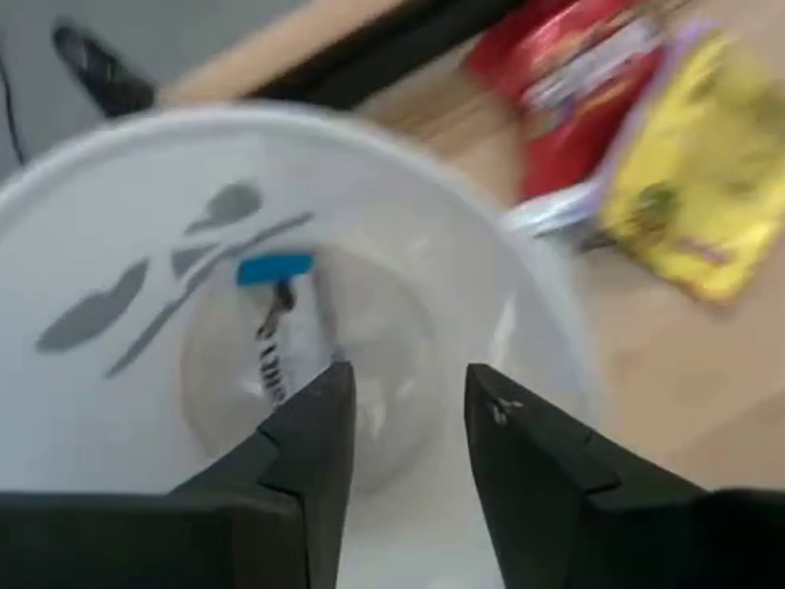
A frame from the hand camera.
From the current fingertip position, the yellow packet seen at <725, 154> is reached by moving 12.3cm right, 3.9cm up and 10.6cm forward.
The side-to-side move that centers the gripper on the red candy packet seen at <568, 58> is 6.4cm right.
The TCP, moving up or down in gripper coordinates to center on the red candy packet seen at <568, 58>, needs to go 7.2cm up.
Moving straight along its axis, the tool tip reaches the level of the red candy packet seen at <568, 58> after 11.6cm.
